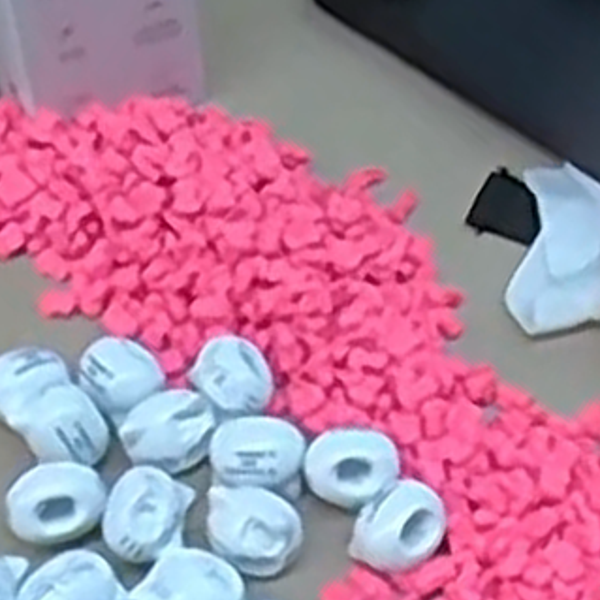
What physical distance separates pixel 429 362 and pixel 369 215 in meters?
0.065

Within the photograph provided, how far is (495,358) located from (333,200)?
0.077 meters

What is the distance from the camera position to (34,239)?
455 mm

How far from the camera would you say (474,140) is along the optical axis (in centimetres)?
48.6

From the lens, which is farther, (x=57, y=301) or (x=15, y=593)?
(x=57, y=301)

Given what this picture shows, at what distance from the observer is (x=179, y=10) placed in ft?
1.557

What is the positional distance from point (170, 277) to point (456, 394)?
0.314 feet

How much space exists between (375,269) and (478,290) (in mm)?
34

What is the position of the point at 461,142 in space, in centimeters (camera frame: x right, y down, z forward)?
(5.6, -5.5, 48.6)

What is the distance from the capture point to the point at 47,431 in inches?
15.28

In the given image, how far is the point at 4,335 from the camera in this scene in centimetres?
44.1

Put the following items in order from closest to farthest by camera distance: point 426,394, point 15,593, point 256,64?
point 15,593 < point 426,394 < point 256,64

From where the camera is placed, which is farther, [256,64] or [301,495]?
[256,64]

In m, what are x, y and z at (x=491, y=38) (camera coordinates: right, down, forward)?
(0.071, -0.097, 0.516)

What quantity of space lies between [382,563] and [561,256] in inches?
5.06

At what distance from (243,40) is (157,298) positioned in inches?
5.18

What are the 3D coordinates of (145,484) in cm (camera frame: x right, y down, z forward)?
(-4.1, 4.9, 37.4)

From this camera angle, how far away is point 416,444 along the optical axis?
1.292ft

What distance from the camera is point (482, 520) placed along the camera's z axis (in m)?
0.373

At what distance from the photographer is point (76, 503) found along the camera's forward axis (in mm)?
378

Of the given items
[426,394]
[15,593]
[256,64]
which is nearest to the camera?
[15,593]

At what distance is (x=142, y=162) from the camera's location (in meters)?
0.453
